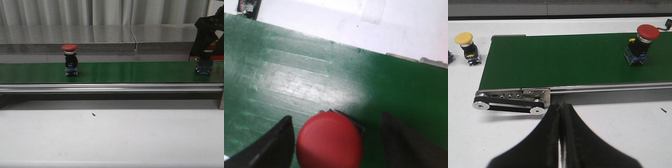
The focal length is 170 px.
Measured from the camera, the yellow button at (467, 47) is 39.4 centimeters away.
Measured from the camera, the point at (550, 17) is 57.8 centimeters away.
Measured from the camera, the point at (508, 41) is 39.1 centimeters away.
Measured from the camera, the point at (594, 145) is 6.8 centimeters away.
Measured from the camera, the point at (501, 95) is 31.0 centimeters away.
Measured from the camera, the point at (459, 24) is 54.2 centimeters away.
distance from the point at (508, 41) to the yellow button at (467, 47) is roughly 9.5 centimeters
